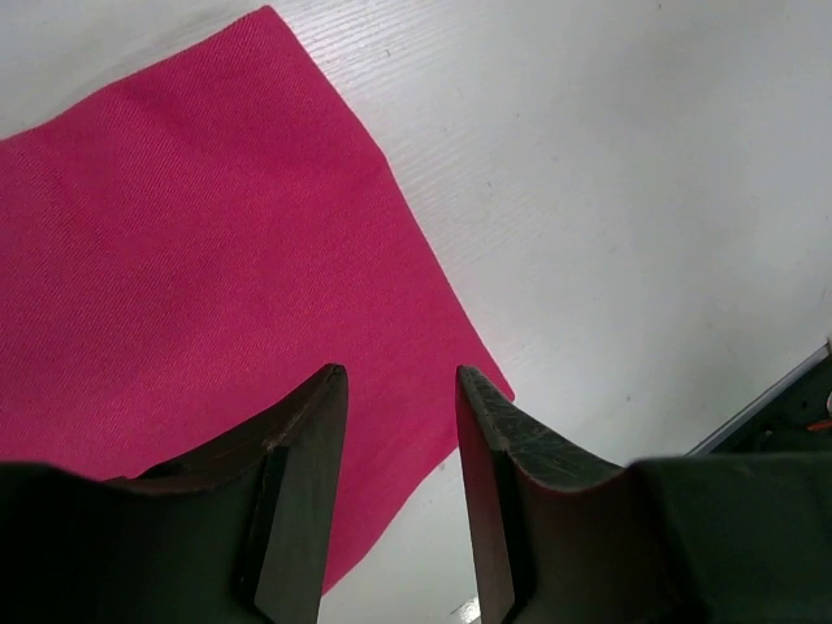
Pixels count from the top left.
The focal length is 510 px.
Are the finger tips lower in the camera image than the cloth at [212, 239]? Yes.
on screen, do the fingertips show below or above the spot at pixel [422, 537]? In the photo, the fingertips are above the spot at pixel [422, 537].
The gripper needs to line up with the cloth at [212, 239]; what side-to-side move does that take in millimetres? Approximately 96 mm to the left.
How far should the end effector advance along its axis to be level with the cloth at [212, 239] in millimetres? 106 mm in the pointing direction.
